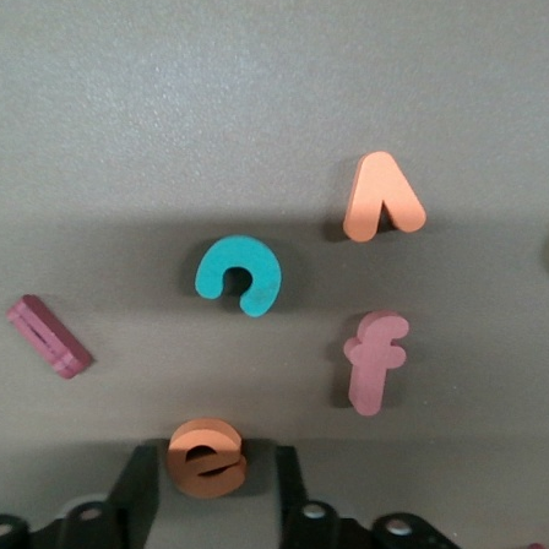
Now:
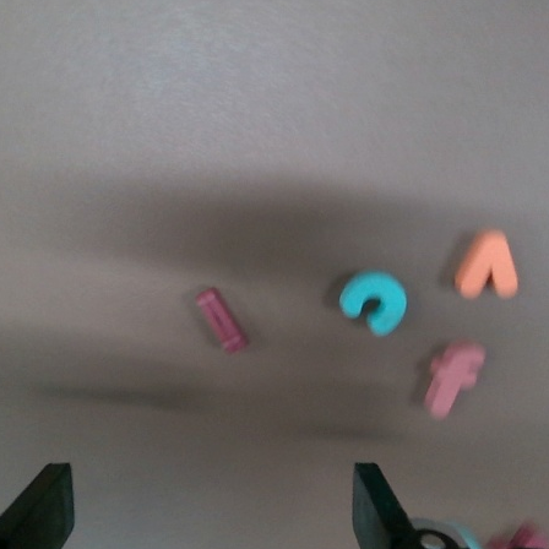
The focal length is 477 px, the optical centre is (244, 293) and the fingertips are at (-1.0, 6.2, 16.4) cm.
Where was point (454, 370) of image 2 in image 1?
[373, 349]
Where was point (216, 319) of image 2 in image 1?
[36, 334]
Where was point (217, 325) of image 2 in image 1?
[40, 342]
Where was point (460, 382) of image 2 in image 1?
[385, 363]
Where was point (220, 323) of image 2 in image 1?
[42, 339]
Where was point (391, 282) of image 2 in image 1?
[252, 244]
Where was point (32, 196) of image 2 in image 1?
out of view
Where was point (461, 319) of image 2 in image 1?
[366, 277]
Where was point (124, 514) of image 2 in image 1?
out of view
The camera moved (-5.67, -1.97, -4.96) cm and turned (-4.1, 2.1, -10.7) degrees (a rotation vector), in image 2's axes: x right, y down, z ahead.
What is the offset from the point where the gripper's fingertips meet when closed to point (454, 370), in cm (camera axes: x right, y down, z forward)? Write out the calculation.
Match in image 1: (373, 349)
Lens distortion: small
Without the rotation = (373, 349) rotated by (4.1, -2.1, 10.7) degrees = (344, 335)
Disparity in x = 344 − 454 = -110 px
Pixels from centre = 344 − 244 = 100 px
Depth = (focal length × move right − pixels from centre × move ahead) ÷ disparity = (477 × (-5.67) − 100 × (-4.96)) ÷ (-110) = (-2704.59 − (-496)) ÷ (-110) = -2208.59 ÷ (-110) = 20.1 cm
Right of the camera = (x − centre x) × depth ÷ focal length = (454 − 244) × 20.1 ÷ 477 = 8.8 cm
Down from the camera = (y − centre y) × depth ÷ focal length = (370 − 293) × 20.1 ÷ 477 = 3.2 cm
Offset = (right, down, depth) − fingertips = (8.8, 3.2, 20.1) − (-1.0, 6.2, 16.4) = (9.8, -3.0, 3.7) cm
Would the fingertips close on that exact spot? no
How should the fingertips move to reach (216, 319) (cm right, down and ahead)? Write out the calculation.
Match in image 1: (36, 334)
Lens distortion: small
Without the rotation = (36, 334) rotated by (4.1, -2.1, 10.7) degrees = (14, 259)
Disparity in x = 14 − 216 = -202 px
Pixels from centre = 14 − 244 = -230 px
Depth = (focal length × move right − pixels from centre × move ahead) ÷ disparity = (477 × (-5.67) − (-230) × (-4.96)) ÷ (-202) = (-2704.59 − 1140.8) ÷ (-202) = -3845.39 ÷ (-202) = 19.0 cm
Right of the camera = (x − centre x) × depth ÷ focal length = (216 − 244) × 19.0 ÷ 477 = -1.1 cm
Down from the camera = (y − centre y) × depth ÷ focal length = (319 − 293) × 19.0 ÷ 477 = 1.0 cm
Offset = (right, down, depth) − fingertips = (-1.1, 1.0, 19.0) − (-1.0, 6.2, 16.4) = (-0.1, -5.2, 2.6) cm
Would the fingertips close on that exact spot? no
